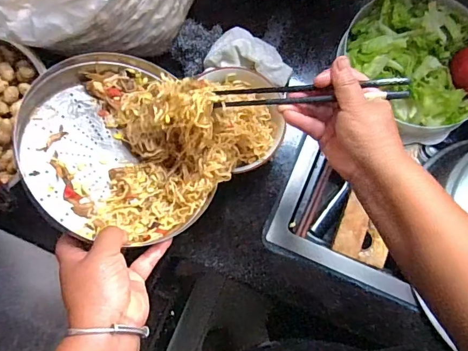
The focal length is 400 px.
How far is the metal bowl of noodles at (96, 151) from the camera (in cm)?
43.9
